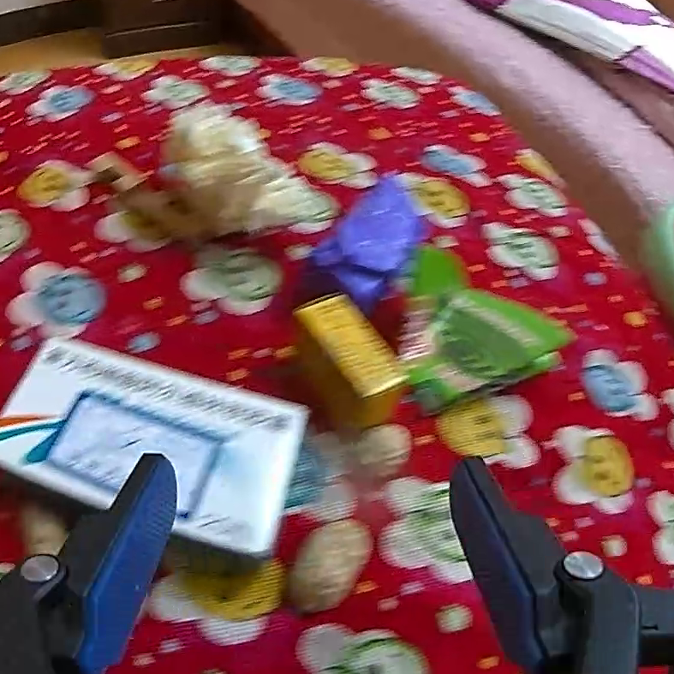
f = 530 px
**hey, in this photo is the yellow box @ column 356, row 377 on the left or right side of the white box @ column 85, row 412?**
right

**Does the yellow box @ column 356, row 377 span more than 6.6 cm in width?**
no

